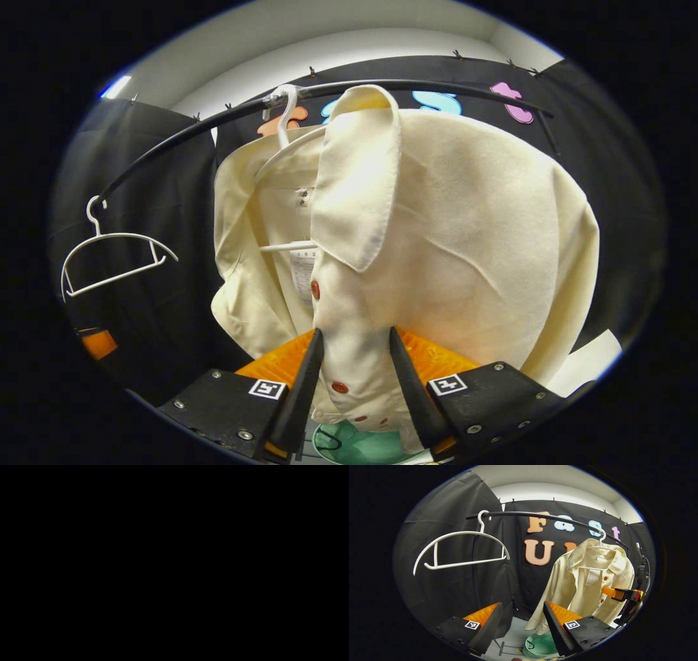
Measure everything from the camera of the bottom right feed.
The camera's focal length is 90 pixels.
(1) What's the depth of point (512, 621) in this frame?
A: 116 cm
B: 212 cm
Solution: A
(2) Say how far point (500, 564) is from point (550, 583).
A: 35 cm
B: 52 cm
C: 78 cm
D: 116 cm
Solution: C
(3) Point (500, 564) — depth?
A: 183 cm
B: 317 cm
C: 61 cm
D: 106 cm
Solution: D
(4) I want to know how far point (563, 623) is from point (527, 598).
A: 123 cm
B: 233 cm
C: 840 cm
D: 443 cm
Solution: A
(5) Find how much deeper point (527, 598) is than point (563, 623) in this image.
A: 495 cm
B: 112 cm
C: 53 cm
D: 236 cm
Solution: B
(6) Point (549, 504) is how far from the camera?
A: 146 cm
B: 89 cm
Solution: B
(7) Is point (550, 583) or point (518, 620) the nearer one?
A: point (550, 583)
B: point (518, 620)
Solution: A
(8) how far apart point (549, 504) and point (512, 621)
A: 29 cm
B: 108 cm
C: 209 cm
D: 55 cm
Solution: C
